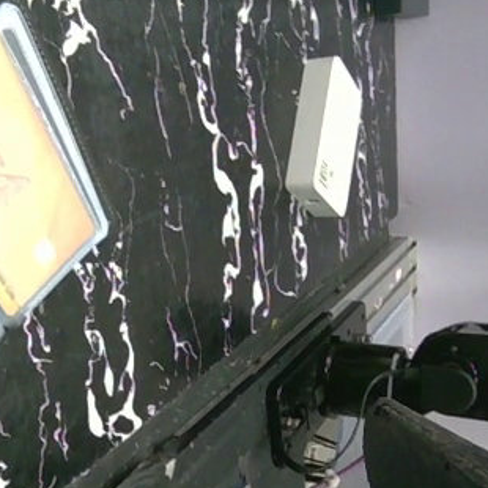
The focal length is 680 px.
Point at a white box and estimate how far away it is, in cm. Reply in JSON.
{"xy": [318, 177], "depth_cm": 48.2}
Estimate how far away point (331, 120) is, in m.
0.49
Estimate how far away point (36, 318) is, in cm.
28.4
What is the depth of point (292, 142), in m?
0.49
